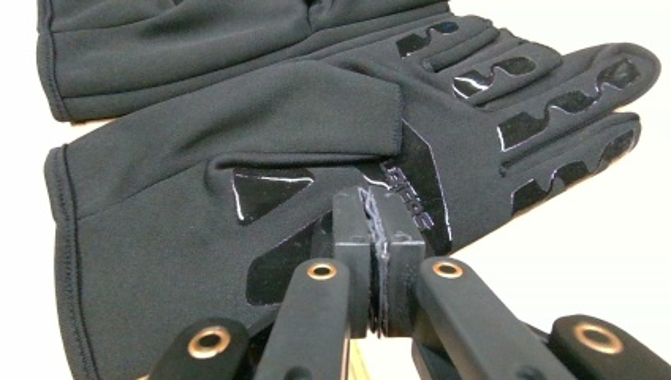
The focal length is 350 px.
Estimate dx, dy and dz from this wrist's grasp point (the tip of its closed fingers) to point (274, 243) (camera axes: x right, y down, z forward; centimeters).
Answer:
(-2.9, 1.1, 0.3)

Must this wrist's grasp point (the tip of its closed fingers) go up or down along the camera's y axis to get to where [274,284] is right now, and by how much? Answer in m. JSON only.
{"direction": "down", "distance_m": 0.023}

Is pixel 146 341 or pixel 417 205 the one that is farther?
pixel 417 205

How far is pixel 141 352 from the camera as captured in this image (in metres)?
0.102

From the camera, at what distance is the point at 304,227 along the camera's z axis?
0.393 feet

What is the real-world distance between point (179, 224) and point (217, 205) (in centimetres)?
1.4

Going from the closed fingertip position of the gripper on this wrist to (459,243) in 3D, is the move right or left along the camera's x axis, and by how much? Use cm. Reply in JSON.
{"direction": "right", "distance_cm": 3.4}

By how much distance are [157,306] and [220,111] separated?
72 mm

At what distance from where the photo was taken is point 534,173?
0.120 m

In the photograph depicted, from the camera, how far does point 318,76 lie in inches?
5.50

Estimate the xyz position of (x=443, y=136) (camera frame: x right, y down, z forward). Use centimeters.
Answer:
(4.1, -2.0, 13.0)

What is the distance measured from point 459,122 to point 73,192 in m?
0.143

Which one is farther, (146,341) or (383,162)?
(383,162)

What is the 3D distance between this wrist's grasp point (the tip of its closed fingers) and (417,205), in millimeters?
26

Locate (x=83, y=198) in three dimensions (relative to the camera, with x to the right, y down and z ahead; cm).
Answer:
(-8.8, 0.3, 12.0)

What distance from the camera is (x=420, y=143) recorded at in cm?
13.1

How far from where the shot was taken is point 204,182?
0.124 meters

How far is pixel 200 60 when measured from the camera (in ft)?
0.507

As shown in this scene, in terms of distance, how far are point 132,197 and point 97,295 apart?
34mm

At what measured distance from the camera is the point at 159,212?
119 millimetres

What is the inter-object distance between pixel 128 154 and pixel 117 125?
0.017 metres

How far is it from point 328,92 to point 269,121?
0.026 m

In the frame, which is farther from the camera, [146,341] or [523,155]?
[523,155]

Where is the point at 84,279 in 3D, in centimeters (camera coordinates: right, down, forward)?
(-8.0, 2.9, 10.9)

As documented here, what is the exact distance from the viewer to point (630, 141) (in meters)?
0.124
